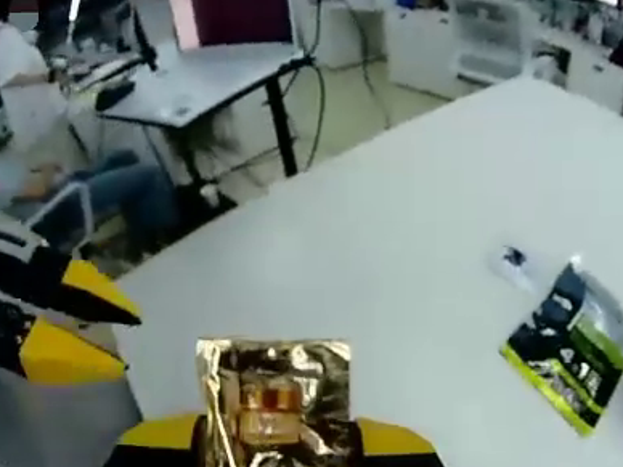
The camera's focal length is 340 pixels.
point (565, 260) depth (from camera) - 11.6 inches
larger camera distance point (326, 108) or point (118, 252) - point (326, 108)
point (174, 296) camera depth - 12.8 inches
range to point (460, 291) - 11.4 inches
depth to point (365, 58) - 129.0 inches
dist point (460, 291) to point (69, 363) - 11.8 inches
